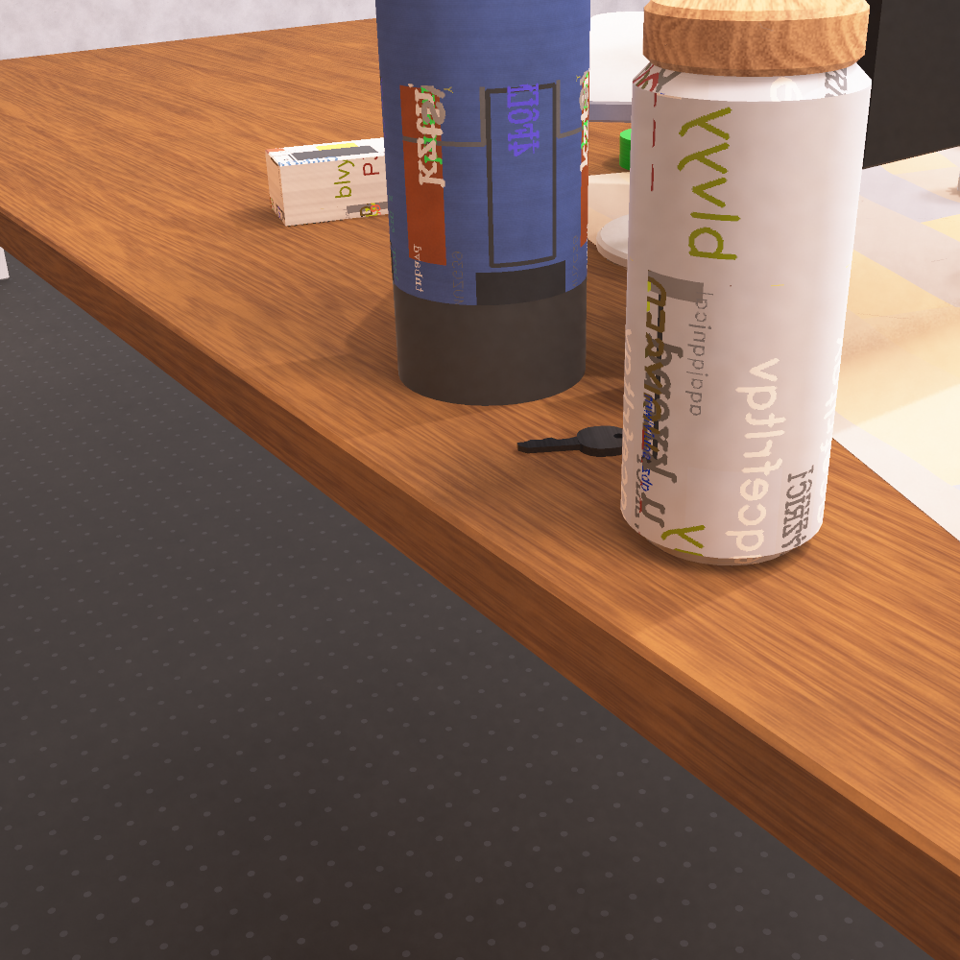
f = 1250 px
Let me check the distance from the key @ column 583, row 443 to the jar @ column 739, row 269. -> 13 cm.
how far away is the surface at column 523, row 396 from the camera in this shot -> 47 cm.
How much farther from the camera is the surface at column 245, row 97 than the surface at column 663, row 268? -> 74 cm.
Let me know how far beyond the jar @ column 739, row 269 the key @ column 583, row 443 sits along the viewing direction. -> 12 cm.
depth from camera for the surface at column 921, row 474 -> 41 cm.
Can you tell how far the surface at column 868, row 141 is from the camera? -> 39 cm.
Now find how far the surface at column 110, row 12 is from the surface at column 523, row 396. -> 308 cm.
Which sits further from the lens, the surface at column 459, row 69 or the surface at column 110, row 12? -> The surface at column 110, row 12.
